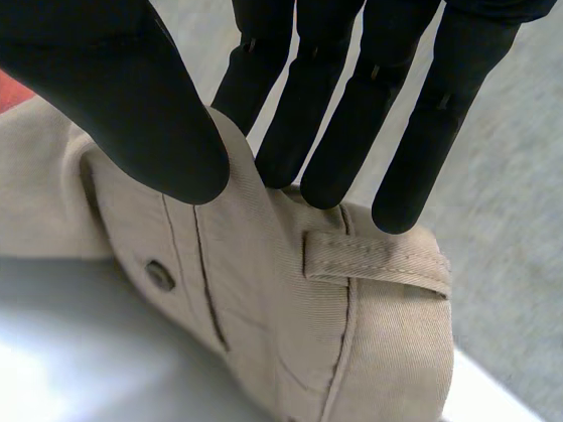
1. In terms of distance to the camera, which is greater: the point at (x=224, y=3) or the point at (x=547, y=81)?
The point at (x=224, y=3) sits farther back.
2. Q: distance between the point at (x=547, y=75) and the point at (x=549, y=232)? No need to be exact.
Just about 0.20 meters.
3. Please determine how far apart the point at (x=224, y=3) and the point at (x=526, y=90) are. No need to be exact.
Best guess: 0.53 meters.
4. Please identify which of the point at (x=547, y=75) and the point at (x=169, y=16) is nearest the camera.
The point at (x=547, y=75) is in front.
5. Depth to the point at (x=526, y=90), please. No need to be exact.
0.53 meters or so.
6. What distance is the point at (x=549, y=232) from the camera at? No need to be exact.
Depth: 0.53 meters.
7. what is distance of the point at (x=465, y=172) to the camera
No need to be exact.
Maybe 0.58 meters.
